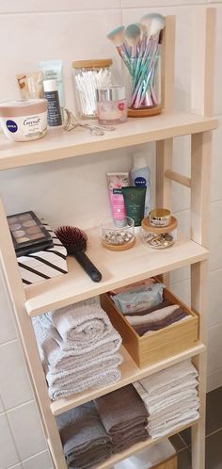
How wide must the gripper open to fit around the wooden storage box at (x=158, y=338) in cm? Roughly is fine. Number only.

19

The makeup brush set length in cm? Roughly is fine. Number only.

21

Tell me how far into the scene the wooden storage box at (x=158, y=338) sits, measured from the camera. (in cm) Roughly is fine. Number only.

133

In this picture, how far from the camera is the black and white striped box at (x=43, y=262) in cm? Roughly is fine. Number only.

119

